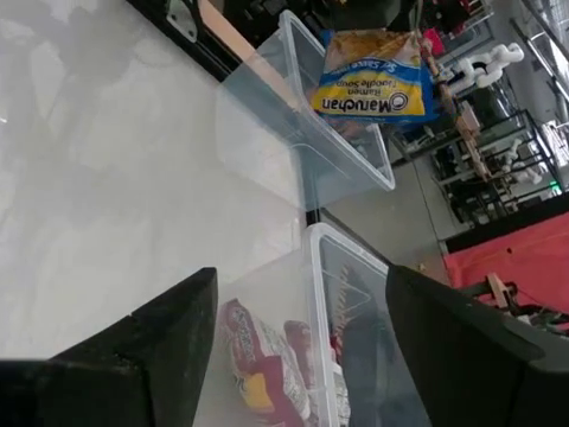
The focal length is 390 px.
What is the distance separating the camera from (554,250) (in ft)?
13.409

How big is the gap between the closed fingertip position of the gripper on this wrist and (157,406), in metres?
0.055

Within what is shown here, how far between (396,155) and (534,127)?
6.256ft

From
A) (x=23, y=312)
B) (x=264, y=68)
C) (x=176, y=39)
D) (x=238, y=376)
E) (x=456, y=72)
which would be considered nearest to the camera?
(x=23, y=312)

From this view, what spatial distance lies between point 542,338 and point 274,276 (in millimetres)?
281

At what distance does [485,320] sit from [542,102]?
5.719m

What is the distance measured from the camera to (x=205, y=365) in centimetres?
9.2

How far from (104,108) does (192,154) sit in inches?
4.50

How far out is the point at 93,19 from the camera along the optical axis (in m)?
0.412

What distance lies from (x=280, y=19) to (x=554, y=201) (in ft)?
15.985

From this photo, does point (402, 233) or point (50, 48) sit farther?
point (402, 233)

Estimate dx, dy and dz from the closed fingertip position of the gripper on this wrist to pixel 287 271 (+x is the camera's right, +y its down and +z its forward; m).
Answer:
(-0.003, 0.029, 0.216)

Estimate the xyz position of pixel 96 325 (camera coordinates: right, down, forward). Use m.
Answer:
(-0.145, 0.086, 0.287)

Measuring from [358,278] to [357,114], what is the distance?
172 millimetres

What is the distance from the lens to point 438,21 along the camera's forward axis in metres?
3.893

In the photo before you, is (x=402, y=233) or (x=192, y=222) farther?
(x=402, y=233)

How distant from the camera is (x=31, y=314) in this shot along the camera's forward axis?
252 mm

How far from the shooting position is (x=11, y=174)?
276 mm

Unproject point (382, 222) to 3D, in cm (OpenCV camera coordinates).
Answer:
(94.7, 8.8, 380.5)

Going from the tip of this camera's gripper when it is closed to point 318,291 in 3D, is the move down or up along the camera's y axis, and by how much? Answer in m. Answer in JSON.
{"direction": "down", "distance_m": 0.037}

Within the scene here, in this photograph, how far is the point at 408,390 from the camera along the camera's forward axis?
44.1 centimetres

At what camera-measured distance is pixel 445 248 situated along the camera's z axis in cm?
511.8

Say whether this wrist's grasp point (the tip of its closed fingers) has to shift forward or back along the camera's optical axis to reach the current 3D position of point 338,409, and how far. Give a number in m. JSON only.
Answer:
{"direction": "forward", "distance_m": 0.141}

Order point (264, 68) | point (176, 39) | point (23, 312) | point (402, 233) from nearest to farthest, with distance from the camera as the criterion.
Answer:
point (23, 312), point (264, 68), point (176, 39), point (402, 233)

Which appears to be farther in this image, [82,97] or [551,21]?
[551,21]

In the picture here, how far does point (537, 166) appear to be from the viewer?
478.9 centimetres

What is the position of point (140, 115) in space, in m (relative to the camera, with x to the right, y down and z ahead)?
(-0.159, -0.108, 0.415)
